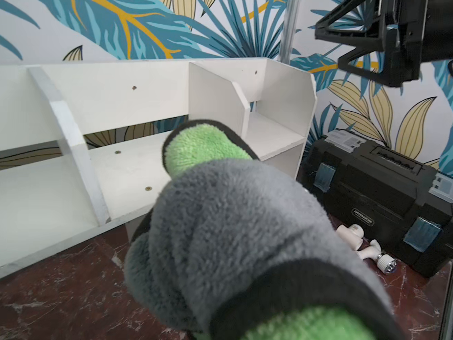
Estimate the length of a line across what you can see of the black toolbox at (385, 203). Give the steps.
Real size ≈ 23.4 cm
Endpoints: (369, 239), (408, 158)
Size in pixels = √((408 - 369)² + (239 - 158)²) = 90 px
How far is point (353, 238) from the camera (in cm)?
58.6
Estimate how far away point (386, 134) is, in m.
0.705
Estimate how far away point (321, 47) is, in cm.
76.8
